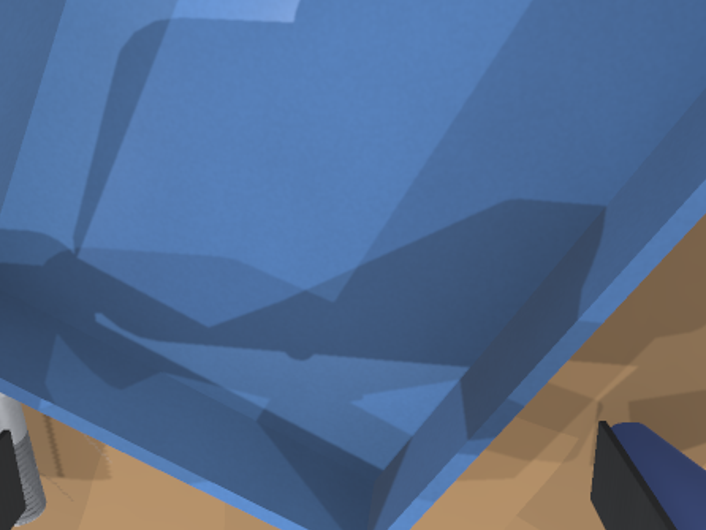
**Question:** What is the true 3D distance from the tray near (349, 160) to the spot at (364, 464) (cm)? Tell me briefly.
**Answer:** From the tray near (349, 160) to the spot at (364, 464) it is 5.5cm.

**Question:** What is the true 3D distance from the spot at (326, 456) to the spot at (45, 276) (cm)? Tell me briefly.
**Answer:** From the spot at (326, 456) to the spot at (45, 276) it is 5.5cm.

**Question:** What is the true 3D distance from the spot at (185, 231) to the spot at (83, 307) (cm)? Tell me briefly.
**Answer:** From the spot at (185, 231) to the spot at (83, 307) it is 2.4cm.

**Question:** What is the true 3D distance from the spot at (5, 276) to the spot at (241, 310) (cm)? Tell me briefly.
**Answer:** From the spot at (5, 276) to the spot at (241, 310) it is 3.8cm.

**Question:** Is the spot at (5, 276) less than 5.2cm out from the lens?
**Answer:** no

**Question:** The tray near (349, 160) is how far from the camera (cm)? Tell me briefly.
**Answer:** The tray near (349, 160) sits 8.9cm from the camera.

